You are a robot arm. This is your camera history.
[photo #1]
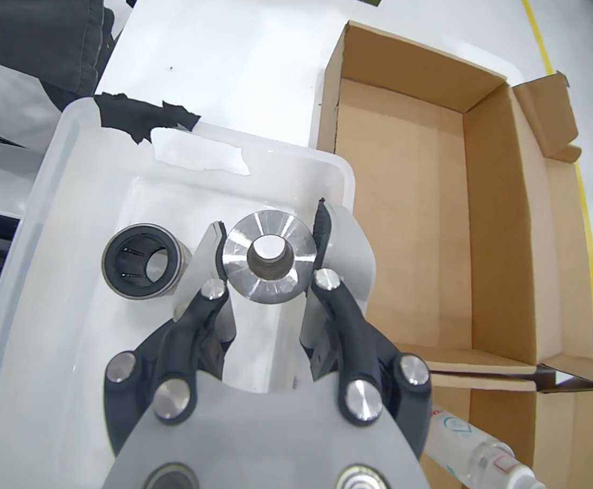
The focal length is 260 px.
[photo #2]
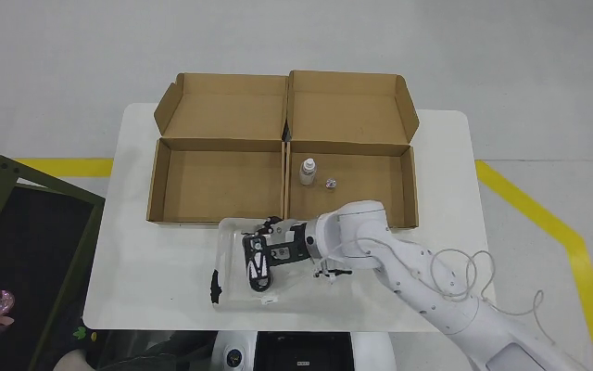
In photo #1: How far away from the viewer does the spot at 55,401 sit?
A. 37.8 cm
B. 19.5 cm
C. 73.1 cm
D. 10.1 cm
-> B.
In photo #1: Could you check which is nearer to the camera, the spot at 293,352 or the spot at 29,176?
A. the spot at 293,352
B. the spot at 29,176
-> A.
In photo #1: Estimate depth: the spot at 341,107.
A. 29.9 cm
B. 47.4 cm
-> A.
